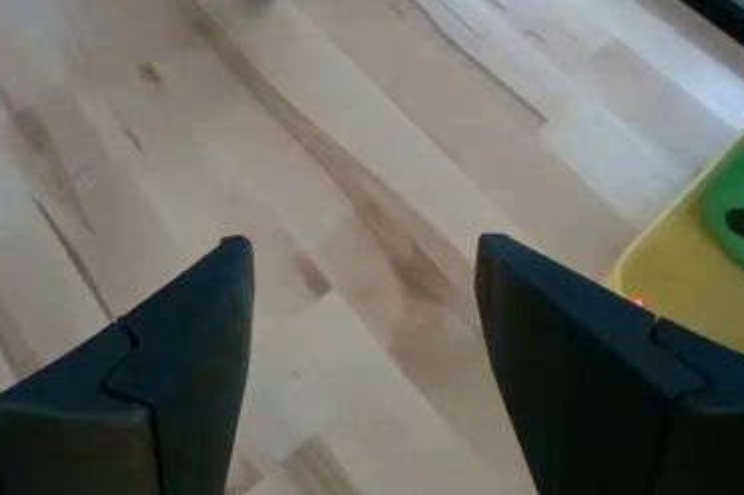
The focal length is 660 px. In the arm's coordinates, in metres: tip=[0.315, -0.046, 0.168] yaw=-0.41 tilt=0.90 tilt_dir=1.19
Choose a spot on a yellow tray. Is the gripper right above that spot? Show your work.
Yellow tray: pixel (674, 269)
Where the gripper would land: (363, 438)
Gap right in the image ~ 0.145 m
Gap up in the image ~ 0.072 m
Image right, in the arm's axes = (cos(yaw), sin(yaw)) = (cos(-0.41), sin(-0.41)) = (0.917, -0.399)
Image up, in the arm's axes = (-sin(yaw), cos(yaw)) = (0.399, 0.917)
Move = gap right * image right + gap up * image up = 0.145 * (0.917, -0.399) + 0.072 * (0.399, 0.917) = (0.162, 0.008) m
New position = tip + move = (0.315, -0.046) + (0.162, 0.008) = (0.477, -0.038) m
Distance to move = sqrt(0.162**2 + 0.008**2) = 0.162 m
Lined up (within 0.02 m)? 0.162 >= 0.02, so no
